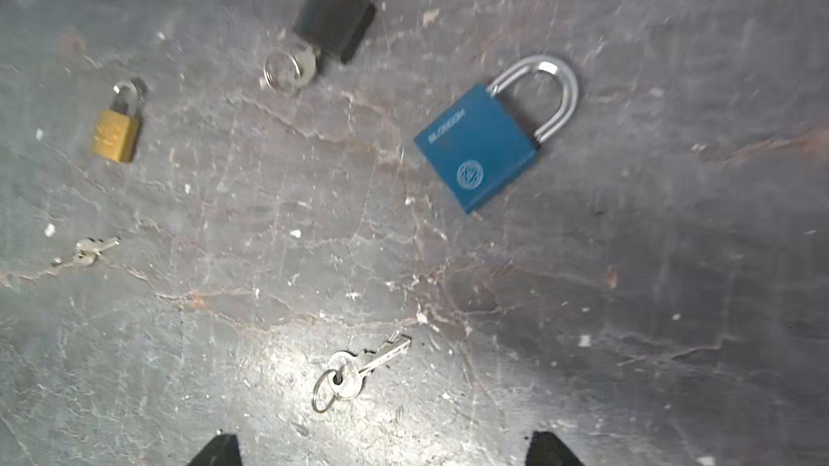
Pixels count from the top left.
Compared with the jaws, the small brass padlock at column 116, row 133 is further to the left in the image.
In the image, the small brass padlock at column 116, row 133 is, relative to the loose ringed key at column 355, row 372, on the left.
Sliding the loose ringed key at column 355, row 372 over to the small brass padlock at column 116, row 133 would move it in the image in this vertical direction: up.
